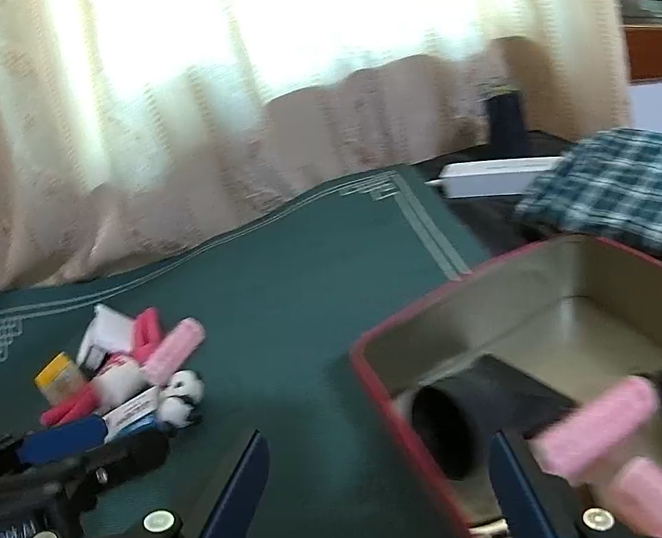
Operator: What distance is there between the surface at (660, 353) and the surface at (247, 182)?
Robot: 20.7 inches.
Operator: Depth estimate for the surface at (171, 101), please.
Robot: 19.4 inches.
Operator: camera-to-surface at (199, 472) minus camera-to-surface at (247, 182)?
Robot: -12.7 inches.
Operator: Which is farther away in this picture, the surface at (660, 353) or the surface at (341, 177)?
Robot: The surface at (341, 177).
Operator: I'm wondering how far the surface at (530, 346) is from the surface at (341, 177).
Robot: 16.7 inches.
